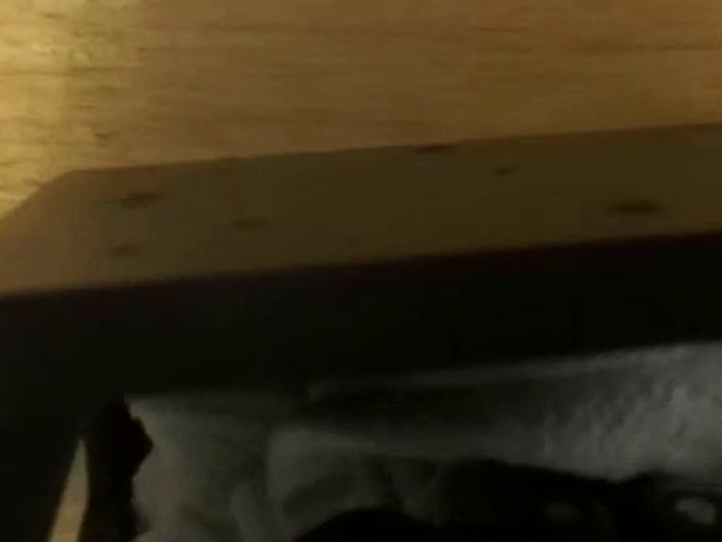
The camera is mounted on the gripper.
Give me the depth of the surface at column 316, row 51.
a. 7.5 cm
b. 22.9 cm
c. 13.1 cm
b
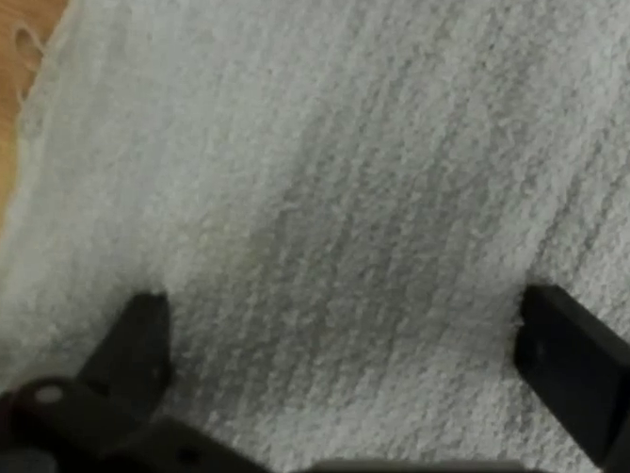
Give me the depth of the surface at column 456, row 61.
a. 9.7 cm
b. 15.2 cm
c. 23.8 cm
b
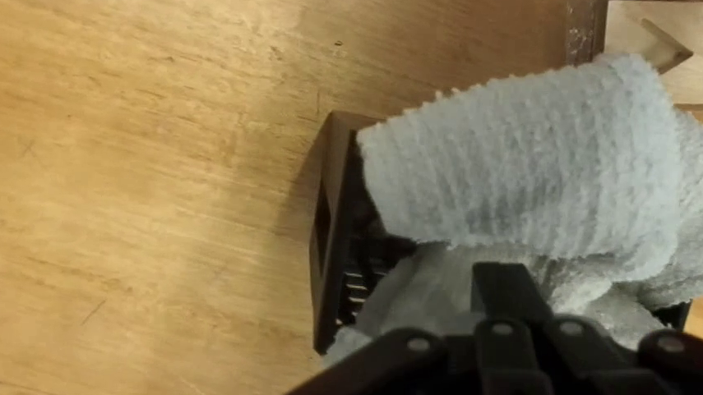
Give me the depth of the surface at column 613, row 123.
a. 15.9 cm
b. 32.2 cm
a
